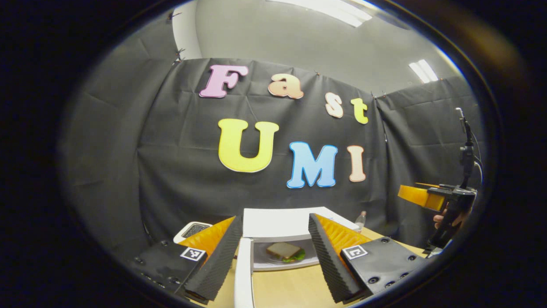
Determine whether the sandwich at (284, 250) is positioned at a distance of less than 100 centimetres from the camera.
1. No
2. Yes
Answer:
2.
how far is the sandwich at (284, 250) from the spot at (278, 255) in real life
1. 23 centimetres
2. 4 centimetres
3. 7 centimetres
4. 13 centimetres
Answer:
2.
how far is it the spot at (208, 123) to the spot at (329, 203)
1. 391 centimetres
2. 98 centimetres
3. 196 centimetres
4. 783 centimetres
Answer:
2.
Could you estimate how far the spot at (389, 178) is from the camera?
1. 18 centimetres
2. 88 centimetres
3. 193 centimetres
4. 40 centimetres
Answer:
2.
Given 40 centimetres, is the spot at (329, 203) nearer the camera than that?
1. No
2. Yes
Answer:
1.
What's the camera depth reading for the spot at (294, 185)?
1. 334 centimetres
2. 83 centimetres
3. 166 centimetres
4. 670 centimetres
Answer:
2.
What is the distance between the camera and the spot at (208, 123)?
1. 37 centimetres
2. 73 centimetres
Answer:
2.
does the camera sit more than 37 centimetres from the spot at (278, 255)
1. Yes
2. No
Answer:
1.
